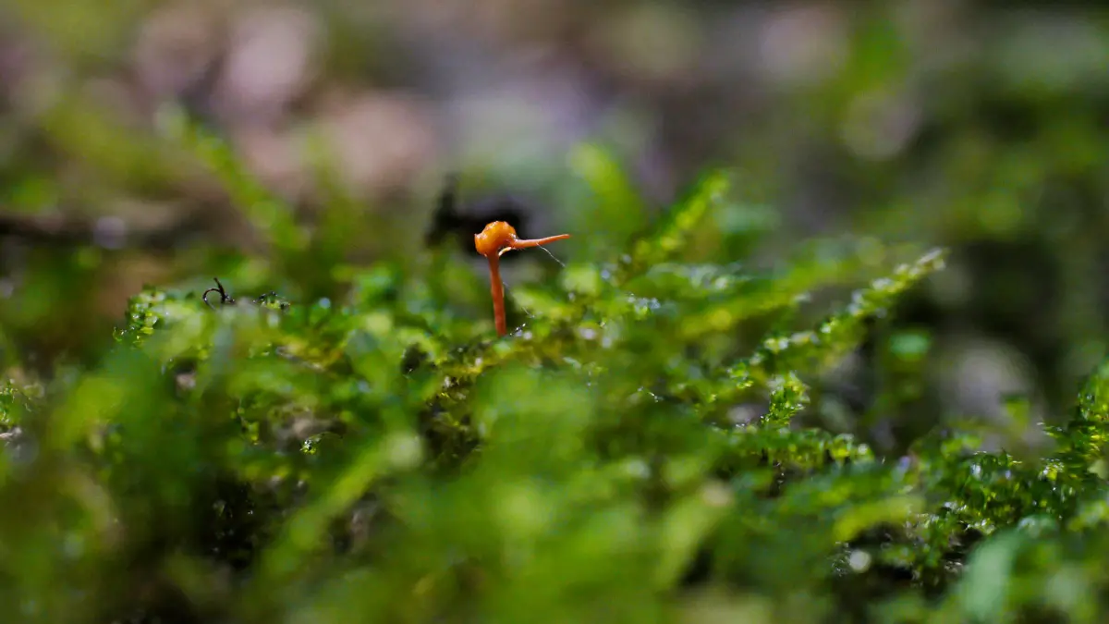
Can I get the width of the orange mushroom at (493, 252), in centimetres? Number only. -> 1.2
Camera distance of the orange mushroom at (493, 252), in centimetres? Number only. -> 13.3
